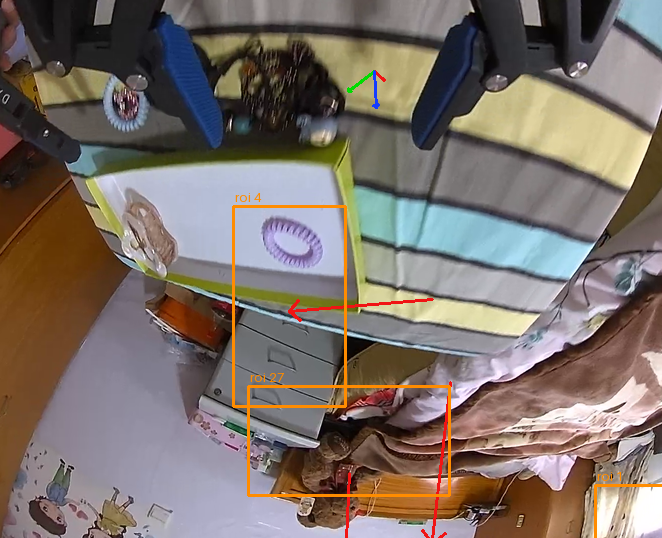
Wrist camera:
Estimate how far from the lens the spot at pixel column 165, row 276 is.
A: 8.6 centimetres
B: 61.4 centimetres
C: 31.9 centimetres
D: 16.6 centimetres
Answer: C: 31.9 centimetres
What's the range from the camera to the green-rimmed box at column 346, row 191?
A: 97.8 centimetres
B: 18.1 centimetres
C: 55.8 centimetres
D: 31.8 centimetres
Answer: B: 18.1 centimetres
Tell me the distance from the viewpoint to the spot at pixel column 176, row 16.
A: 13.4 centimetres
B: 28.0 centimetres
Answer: A: 13.4 centimetres
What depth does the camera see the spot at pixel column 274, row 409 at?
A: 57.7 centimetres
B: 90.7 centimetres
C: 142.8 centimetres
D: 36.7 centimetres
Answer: B: 90.7 centimetres
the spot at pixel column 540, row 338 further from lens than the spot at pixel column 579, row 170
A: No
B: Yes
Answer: B: Yes
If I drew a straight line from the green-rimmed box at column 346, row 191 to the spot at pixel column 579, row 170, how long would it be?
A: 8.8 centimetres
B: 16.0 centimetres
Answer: B: 16.0 centimetres
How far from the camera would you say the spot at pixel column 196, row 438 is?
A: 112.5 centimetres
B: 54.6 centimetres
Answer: A: 112.5 centimetres
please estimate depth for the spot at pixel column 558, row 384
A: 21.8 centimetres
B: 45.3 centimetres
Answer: B: 45.3 centimetres
